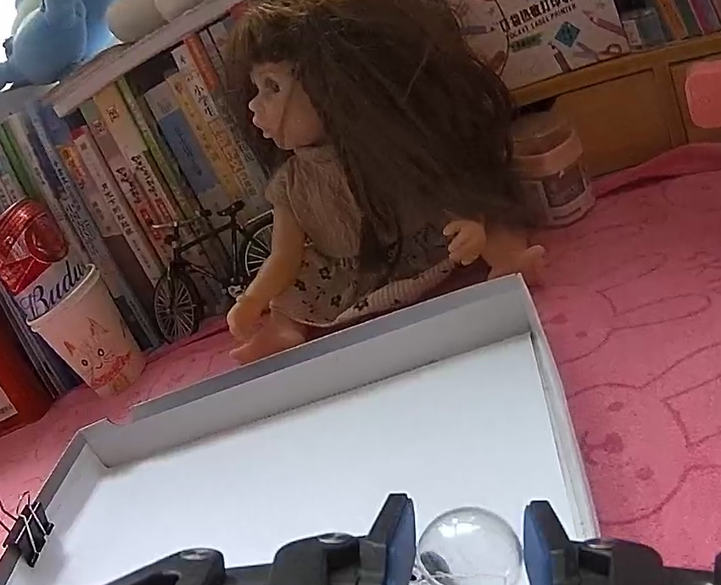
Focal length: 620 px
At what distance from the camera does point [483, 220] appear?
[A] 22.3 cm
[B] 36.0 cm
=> B
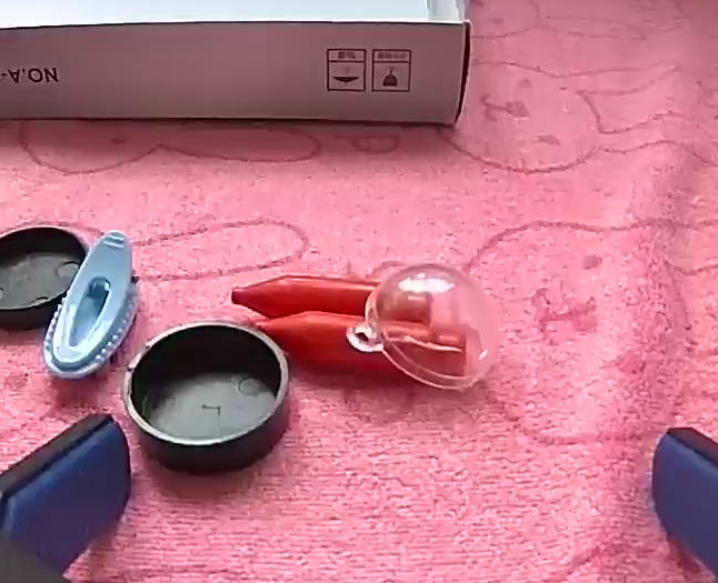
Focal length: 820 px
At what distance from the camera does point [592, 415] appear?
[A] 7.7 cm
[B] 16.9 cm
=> B
